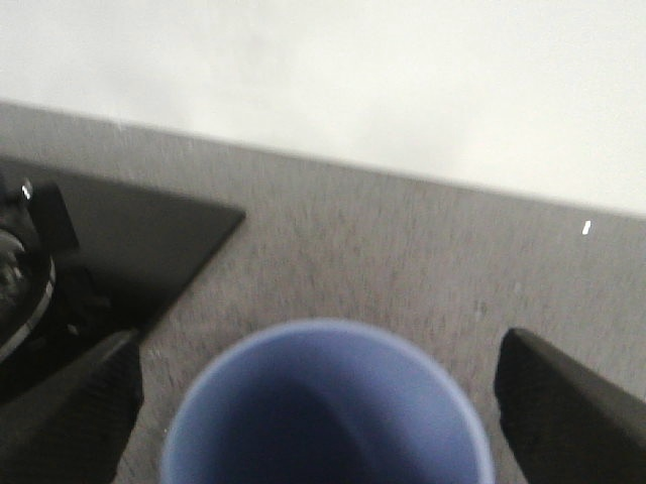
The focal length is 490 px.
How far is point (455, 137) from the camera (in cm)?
40.2
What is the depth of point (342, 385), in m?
0.172
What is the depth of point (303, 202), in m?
0.407
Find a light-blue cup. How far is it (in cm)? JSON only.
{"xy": [317, 400], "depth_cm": 17.8}
